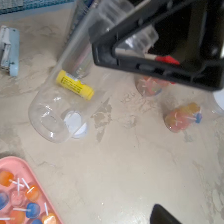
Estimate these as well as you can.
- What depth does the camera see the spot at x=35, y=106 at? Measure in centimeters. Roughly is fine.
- Maybe 30 centimeters.
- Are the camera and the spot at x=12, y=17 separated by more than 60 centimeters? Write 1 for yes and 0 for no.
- 0
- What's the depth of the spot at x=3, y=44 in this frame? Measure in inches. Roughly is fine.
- It's about 11 inches away.
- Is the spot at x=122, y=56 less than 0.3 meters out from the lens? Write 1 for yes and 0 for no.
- 1
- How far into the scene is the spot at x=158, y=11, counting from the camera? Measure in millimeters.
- Looks like 102 millimeters.
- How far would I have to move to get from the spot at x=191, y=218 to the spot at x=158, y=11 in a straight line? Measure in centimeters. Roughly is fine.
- roughly 40 centimeters
